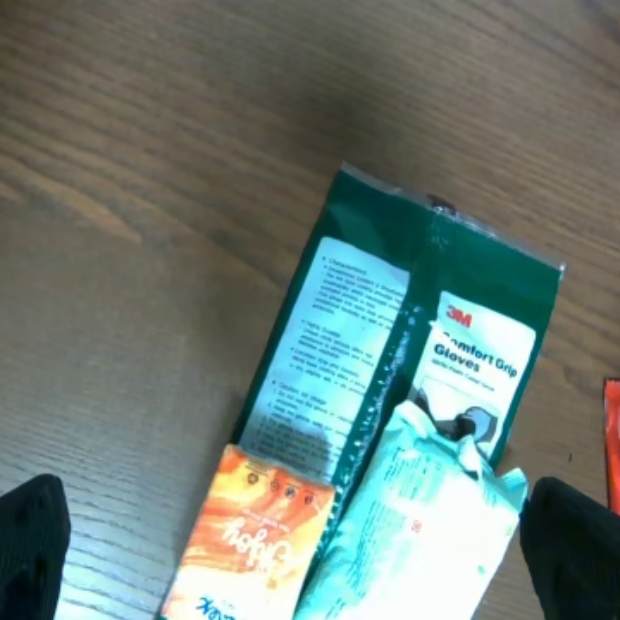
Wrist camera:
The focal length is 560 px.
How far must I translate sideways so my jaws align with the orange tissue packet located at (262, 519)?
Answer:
Something like 12 mm to the left.
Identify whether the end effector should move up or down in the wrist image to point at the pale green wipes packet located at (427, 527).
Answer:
Camera frame says down.
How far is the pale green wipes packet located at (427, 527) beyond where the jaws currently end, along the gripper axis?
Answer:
Roughly 109 mm ahead of the tips.
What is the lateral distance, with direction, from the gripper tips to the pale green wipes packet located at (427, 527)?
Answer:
Should be 61 mm to the right.
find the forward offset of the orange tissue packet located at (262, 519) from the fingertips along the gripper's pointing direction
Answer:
About 101 mm along the axis.
